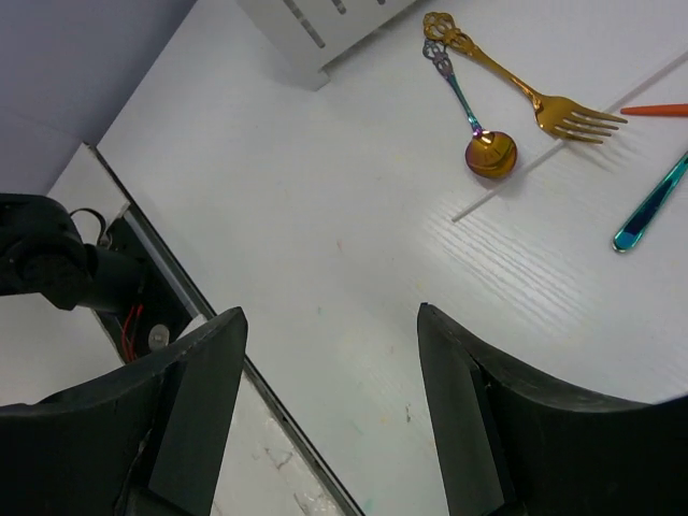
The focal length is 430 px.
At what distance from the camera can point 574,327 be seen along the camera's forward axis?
0.834ft

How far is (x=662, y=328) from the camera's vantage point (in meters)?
0.233

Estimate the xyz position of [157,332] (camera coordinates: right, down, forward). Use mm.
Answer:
(-189, 72, 423)

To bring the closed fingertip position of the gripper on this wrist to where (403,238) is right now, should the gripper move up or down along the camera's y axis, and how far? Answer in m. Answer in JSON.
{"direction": "up", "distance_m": 0.037}

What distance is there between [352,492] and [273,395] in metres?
0.099

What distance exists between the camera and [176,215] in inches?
18.49

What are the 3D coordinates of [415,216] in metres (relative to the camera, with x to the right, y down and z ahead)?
(0.053, -0.034, 0.327)

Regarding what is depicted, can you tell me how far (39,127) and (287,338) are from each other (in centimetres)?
49.3

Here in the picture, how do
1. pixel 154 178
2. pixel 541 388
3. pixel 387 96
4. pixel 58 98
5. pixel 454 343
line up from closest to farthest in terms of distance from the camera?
pixel 541 388, pixel 454 343, pixel 387 96, pixel 154 178, pixel 58 98

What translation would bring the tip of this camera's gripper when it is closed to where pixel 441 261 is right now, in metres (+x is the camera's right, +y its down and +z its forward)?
(0.074, -0.019, 0.158)

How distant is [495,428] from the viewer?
0.072 metres

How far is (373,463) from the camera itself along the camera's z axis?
29.0cm

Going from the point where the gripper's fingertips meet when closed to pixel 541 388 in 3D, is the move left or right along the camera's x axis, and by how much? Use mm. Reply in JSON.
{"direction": "right", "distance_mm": 40}

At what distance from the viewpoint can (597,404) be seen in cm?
6.2

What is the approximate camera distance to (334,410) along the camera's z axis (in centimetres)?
31.5

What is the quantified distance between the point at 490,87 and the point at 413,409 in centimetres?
24.6

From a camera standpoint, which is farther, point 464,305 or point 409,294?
point 409,294

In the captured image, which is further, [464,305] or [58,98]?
[58,98]

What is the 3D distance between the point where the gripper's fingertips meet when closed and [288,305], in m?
0.218

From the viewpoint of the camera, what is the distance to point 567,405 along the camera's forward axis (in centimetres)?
6.1

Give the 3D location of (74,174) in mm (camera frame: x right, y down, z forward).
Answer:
(-387, -123, 599)

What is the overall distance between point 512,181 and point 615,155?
6.4 cm

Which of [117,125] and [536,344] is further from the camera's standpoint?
[117,125]

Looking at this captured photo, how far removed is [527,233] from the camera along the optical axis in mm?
283

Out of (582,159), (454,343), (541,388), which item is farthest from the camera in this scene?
(582,159)

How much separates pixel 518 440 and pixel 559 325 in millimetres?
223

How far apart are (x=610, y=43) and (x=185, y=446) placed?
1.150 ft
